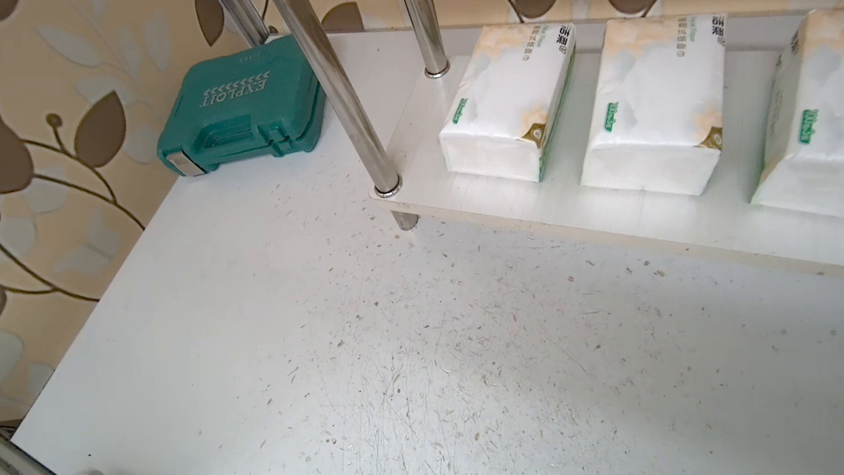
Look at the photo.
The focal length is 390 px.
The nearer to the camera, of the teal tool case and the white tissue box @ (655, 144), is the white tissue box.
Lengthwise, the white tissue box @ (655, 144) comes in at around 5.3 in.
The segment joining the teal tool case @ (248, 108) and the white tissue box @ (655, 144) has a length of 20.1 in.
